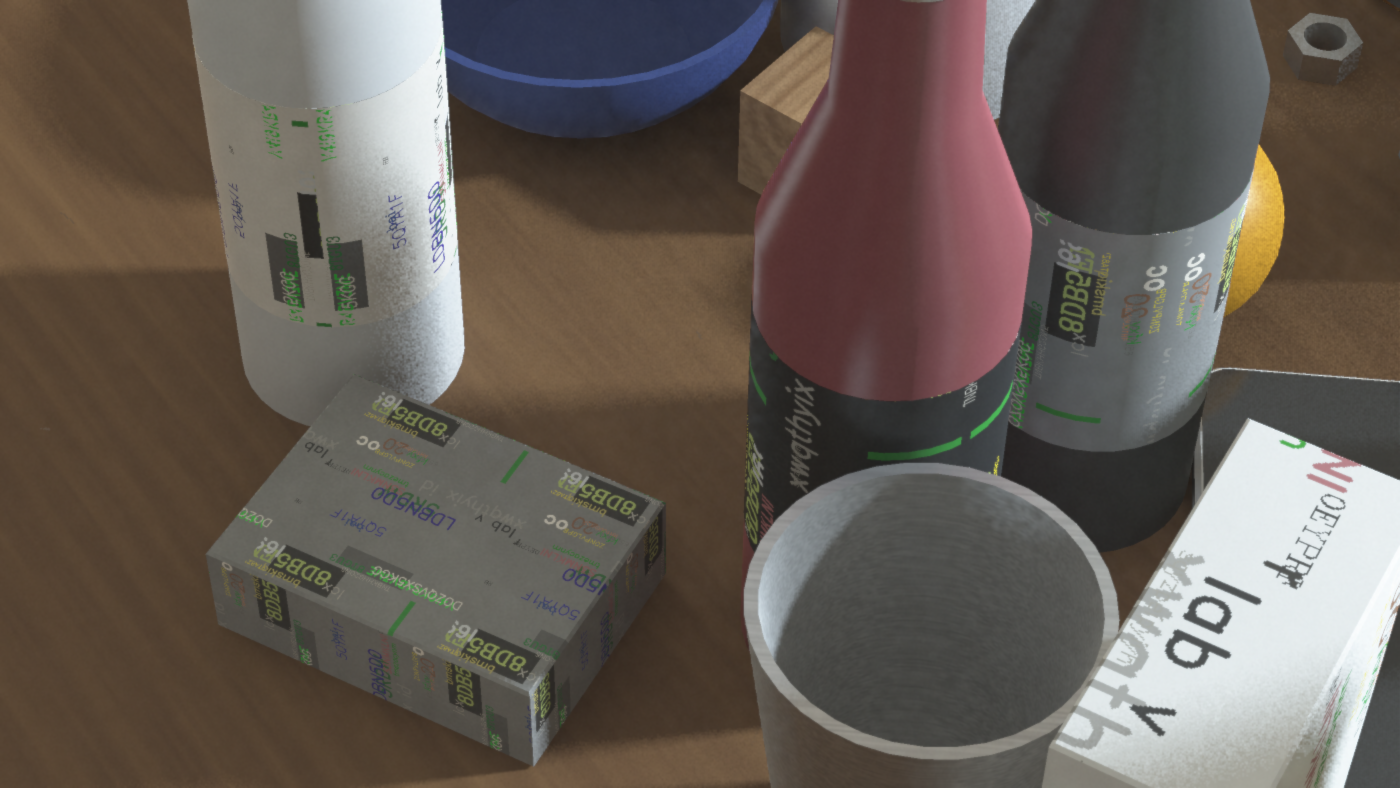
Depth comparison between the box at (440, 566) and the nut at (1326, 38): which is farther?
The nut is deeper.
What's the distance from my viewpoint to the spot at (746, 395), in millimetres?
Roughly 790 mm.
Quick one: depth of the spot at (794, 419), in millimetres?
It's about 651 mm away.
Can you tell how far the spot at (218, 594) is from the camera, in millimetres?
It's about 725 mm away.
